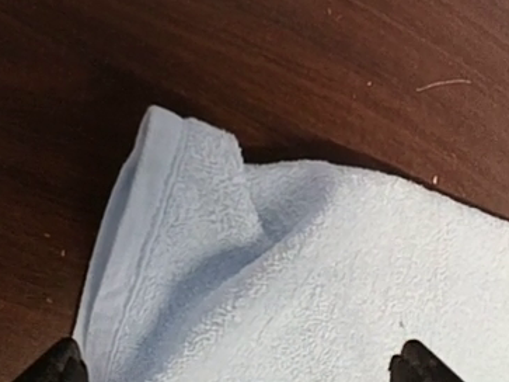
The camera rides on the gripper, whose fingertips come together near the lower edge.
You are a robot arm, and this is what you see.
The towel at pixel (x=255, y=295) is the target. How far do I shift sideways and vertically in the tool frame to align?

right: 7mm, down: 56mm

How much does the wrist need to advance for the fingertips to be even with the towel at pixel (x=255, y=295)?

79mm

